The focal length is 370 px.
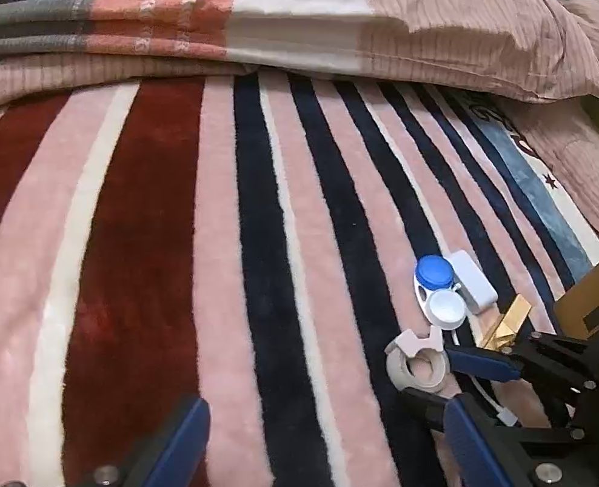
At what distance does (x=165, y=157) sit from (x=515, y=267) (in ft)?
1.102

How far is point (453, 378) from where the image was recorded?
22.6 cm

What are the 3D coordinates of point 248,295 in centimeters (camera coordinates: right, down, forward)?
(-3.2, 3.1, 22.7)

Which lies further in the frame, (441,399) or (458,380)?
(458,380)

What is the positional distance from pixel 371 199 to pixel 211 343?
7.55 inches

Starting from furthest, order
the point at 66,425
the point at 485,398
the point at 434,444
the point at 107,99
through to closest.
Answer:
1. the point at 107,99
2. the point at 485,398
3. the point at 434,444
4. the point at 66,425

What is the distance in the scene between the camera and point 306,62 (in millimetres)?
411

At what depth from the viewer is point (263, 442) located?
170 millimetres

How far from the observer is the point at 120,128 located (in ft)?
1.001

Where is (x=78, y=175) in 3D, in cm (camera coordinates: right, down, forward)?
(-17.4, -5.9, 25.5)

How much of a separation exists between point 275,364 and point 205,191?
0.472ft

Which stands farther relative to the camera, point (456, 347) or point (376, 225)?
point (376, 225)

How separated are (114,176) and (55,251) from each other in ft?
0.262

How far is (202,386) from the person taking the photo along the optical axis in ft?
0.595

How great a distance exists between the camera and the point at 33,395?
0.487ft

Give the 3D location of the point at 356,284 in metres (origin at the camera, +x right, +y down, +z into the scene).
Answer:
(0.040, 0.028, 0.256)

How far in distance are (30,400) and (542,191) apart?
602mm

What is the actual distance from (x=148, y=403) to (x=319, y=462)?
0.311 ft

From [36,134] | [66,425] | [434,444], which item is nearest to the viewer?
[66,425]

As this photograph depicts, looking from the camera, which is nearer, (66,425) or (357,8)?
(66,425)

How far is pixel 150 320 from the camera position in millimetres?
198

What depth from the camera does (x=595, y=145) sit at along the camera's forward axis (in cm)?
48.3

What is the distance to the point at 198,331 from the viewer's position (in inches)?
7.94
